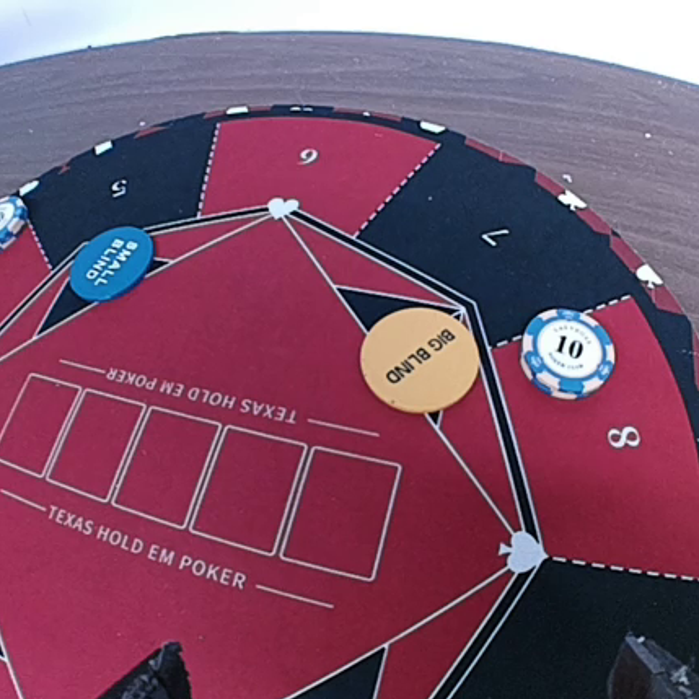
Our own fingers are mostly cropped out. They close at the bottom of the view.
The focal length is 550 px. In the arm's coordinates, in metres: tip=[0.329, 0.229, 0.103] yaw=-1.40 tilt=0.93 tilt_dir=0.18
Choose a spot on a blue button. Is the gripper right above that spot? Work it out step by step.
Blue button: at (114, 261)
Spot straight below the gripper: (408, 678)
Offset right in the image ≈ -0.147 m
Offset up in the image ≈ 0.185 m
Image right, in the arm's axes = (cos(yaw), sin(yaw)) = (cos(-1.40), sin(-1.40)) = (0.170, -0.985)
Image up, in the arm's axes = (-sin(yaw), cos(yaw)) = (0.985, 0.170)
Move = offset right × image right + offset up × image up = -0.147 × (0.170, -0.985) + 0.185 × (0.985, 0.170) = (0.157, 0.176) m
Target = tip + move = (0.329, 0.229) + (0.157, 0.176) = (0.486, 0.405) m
Distance to move = √(0.157² + 0.176²) = 0.236 m
Lined up (within 0.02 m)? 0.236 ≥ 0.02, so no
